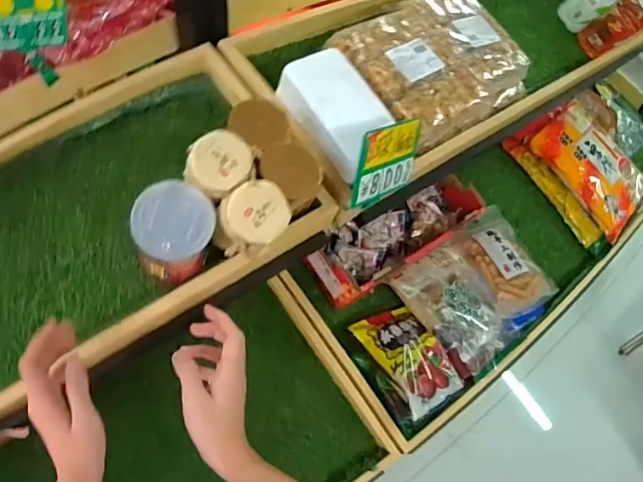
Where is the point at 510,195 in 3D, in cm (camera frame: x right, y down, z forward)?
(49.4, -12.5, 129.6)

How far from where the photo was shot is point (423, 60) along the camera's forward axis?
731 mm

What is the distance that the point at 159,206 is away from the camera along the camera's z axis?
20.75 inches

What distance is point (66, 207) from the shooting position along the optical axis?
635mm

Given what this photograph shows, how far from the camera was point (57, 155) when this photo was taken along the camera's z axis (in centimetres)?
65.7

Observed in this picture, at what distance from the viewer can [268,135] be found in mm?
584

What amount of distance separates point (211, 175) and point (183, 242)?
7.8 cm

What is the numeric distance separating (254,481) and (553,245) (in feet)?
3.500

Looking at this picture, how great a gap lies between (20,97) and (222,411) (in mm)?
558

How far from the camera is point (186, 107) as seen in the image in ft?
2.385

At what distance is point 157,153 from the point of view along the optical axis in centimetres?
69.6

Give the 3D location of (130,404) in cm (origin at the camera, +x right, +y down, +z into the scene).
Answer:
(-30.2, 26.2, 76.7)

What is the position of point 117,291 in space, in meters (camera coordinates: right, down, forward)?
(-0.250, 0.060, 0.608)

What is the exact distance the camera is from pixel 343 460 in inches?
36.09

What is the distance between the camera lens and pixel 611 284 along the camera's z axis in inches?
77.82
